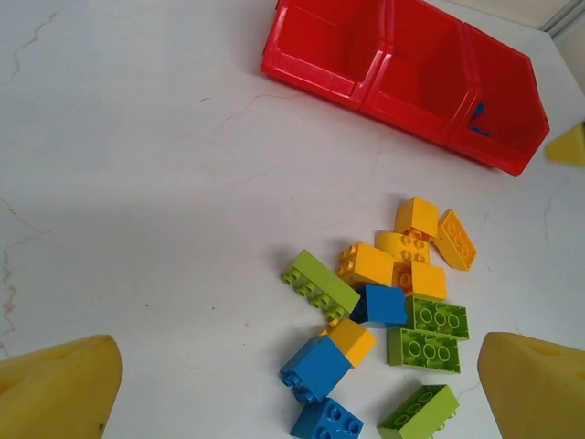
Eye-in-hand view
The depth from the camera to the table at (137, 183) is 0.31 meters.
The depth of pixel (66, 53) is 0.33 meters.
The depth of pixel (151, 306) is 0.27 meters.
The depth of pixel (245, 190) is 0.34 meters.
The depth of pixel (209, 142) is 0.35 meters.
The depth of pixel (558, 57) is 0.75 meters.
